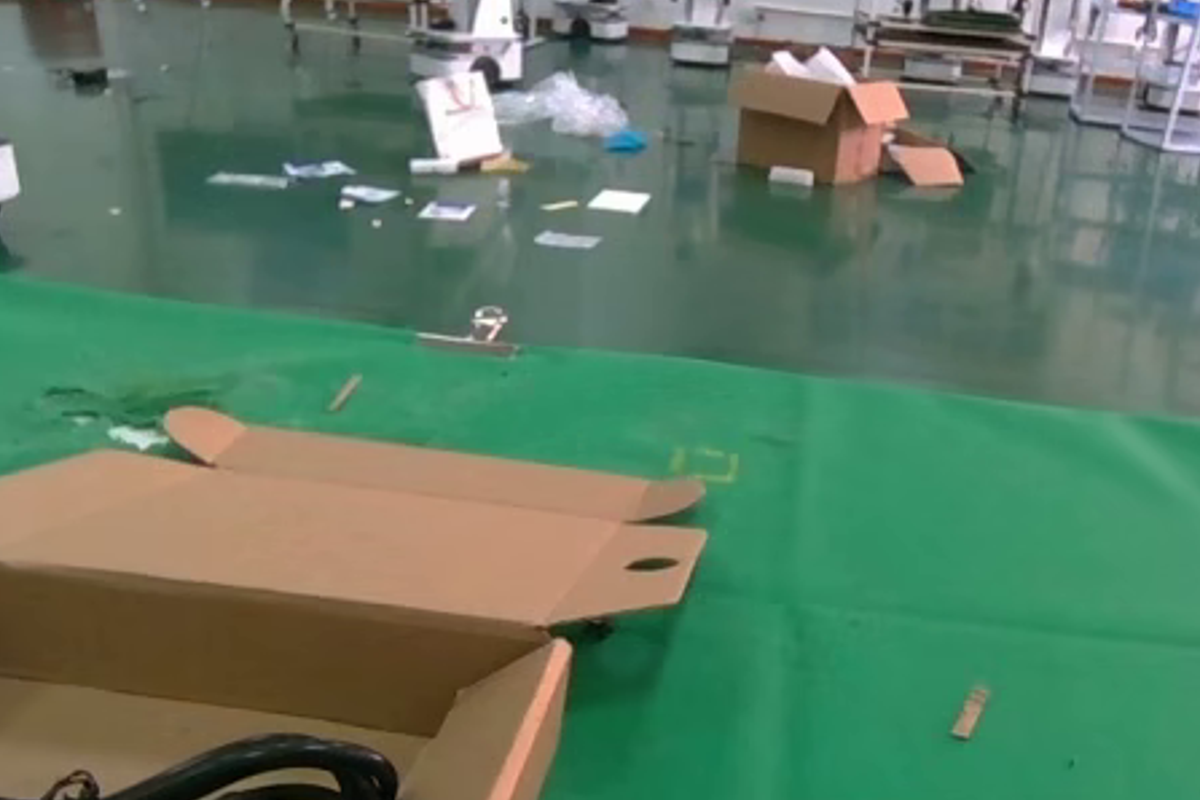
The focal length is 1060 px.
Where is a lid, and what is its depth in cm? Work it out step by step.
Pixel: (251, 449)
Edges: (168, 432), (689, 507)
Size in the image = sqrt((689 - 168)^2 + (507 - 432)^2) = 526 px
Physical size ≈ 28.9 cm
Depth = focal length * physical size / size in the image = 1060 * 28.9 / 526 = 58.2 cm
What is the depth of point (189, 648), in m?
0.40
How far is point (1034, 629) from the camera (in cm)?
50.4
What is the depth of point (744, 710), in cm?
43.7
